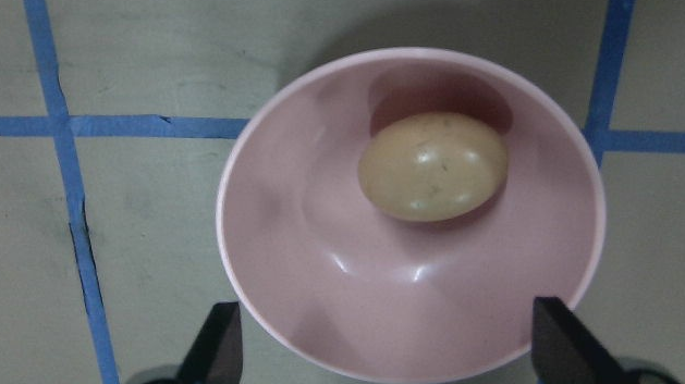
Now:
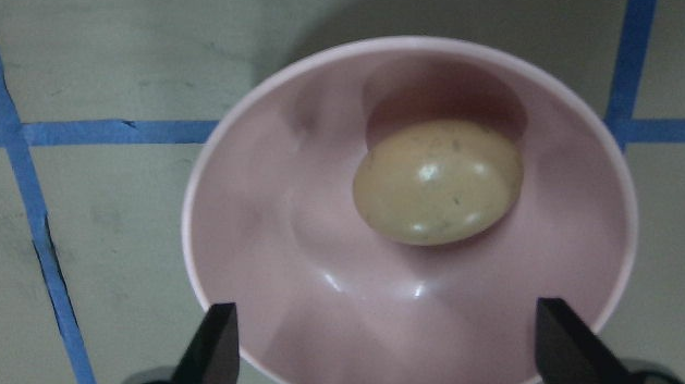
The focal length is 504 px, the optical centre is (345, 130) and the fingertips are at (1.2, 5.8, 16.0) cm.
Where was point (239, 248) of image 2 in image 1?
[260, 232]
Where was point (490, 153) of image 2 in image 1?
[479, 142]
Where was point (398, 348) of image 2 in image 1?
[399, 328]
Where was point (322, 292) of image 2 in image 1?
[332, 274]
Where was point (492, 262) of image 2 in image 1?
[481, 243]
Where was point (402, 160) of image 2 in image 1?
[402, 144]
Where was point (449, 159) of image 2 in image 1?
[442, 144]
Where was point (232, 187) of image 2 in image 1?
[258, 176]
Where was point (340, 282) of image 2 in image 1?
[346, 264]
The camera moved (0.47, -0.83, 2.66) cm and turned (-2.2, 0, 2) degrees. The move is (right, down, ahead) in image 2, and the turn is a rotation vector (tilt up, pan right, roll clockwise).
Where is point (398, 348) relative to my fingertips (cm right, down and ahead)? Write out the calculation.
Same point in image 1: (399, 328)
Lens distortion: small
Without the rotation = (399, 328) rotated by (2.2, 0, -2) degrees = (405, 304)
Shift in y = 304 − 348 = -44 px
Pixels from centre = 304 − 130 = 174 px
Depth = (focal length × move down − pixels from centre × move ahead) / shift = (504 × (-0.83) − 174 × 2.66) / (-44) = (-418.32 − 462.84) / (-44) = -881.16 / (-44) = 20.0 cm
Right of the camera = (x − centre x) × depth / focal length = (398 − 345) × 20.0 / 504 = 2.1 cm
Down from the camera = (y − centre y) × depth / focal length = (348 − 130) × 20.0 / 504 = 8.7 cm
Offset = (right, down, depth) − fingertips = (2.1, 8.7, 20.0) − (1.2, 5.8, 16.0) = (0.9, 2.9, 4.0) cm
Would the fingertips close on that exact spot? no
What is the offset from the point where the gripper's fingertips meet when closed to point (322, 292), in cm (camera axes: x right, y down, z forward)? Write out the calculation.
Same point in image 1: (332, 274)
Lens distortion: small
Without the rotation = (332, 274) rotated by (2.2, 0, -2) degrees = (337, 254)
Shift in y = 254 − 292 = -38 px
Pixels from centre = 254 − 130 = 124 px
Depth = (focal length × move down − pixels from centre × move ahead) / shift = (504 × (-0.83) − 124 × 2.66) / (-38) = (-418.32 − 329.84) / (-38) = -748.16 / (-38) = 19.7 cm
Right of the camera = (x − centre x) × depth / focal length = (322 − 345) × 19.7 / 504 = -0.9 cm
Down from the camera = (y − centre y) × depth / focal length = (292 − 130) × 19.7 / 504 = 6.3 cm
Offset = (right, down, depth) − fingertips = (-0.9, 6.3, 19.7) − (1.2, 5.8, 16.0) = (-2.1, 0.5, 3.7) cm
Would the fingertips close on that exact spot? no
